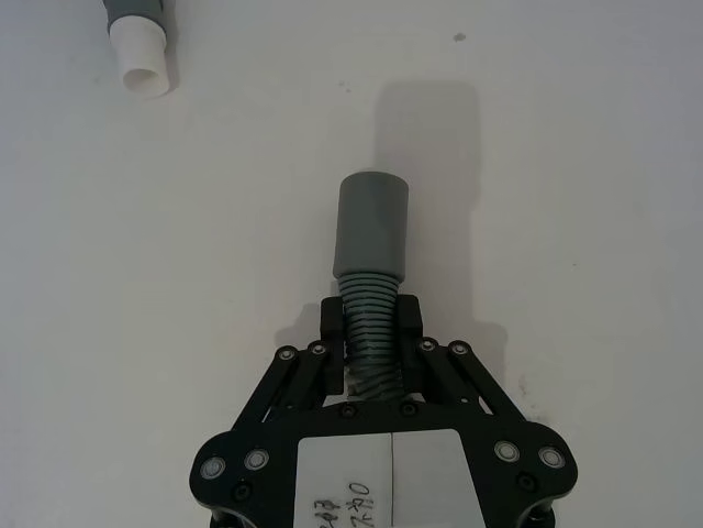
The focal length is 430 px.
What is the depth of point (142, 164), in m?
0.209
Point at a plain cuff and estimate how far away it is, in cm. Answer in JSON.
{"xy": [372, 224], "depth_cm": 17.5}
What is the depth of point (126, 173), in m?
0.209
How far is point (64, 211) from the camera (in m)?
0.211
